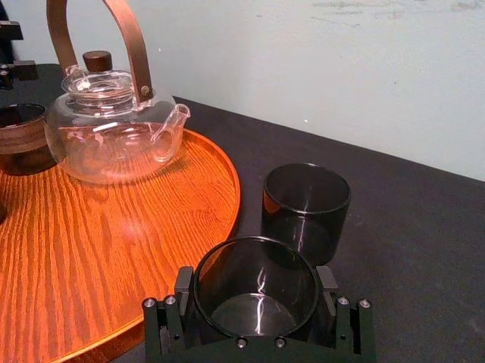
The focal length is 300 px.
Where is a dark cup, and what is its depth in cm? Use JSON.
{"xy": [305, 197], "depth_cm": 25.6}
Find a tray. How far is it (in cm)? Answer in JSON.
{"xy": [88, 249], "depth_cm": 24.2}
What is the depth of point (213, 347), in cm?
12.4
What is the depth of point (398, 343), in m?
0.184
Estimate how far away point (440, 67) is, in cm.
31.0
